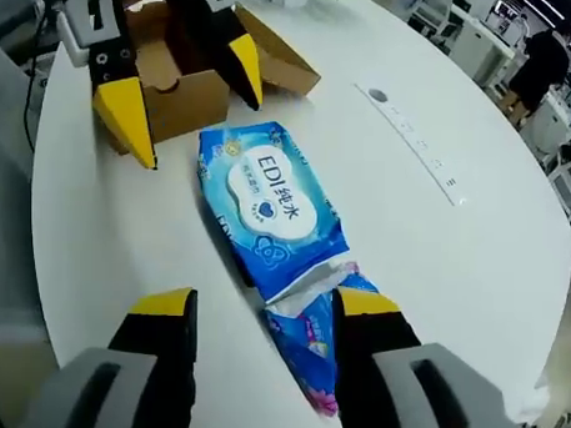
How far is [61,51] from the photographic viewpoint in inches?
13.47

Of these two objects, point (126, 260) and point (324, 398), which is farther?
point (126, 260)

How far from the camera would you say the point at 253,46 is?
0.139 m

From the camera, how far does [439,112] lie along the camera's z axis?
0.481 m

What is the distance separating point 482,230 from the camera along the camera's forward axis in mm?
359

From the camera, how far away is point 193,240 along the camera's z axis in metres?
0.261

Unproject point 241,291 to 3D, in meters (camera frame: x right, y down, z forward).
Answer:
(-0.042, 0.078, 0.251)

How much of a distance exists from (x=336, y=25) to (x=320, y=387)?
775 mm

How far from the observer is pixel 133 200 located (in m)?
0.262

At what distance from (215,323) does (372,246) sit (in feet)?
0.641

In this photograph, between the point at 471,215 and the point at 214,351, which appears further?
the point at 471,215

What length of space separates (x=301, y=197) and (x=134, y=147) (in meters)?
0.183

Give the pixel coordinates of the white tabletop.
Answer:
(412, 206)

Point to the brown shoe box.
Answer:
(190, 69)

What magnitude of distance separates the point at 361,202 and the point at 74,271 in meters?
0.350

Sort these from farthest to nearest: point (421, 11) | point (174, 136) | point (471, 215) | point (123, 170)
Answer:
point (421, 11) > point (471, 215) > point (174, 136) > point (123, 170)

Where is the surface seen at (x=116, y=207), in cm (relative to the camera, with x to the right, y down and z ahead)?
(-18.9, -0.1, 25.3)

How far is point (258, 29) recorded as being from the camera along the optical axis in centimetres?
41.7

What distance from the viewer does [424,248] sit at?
0.318 metres
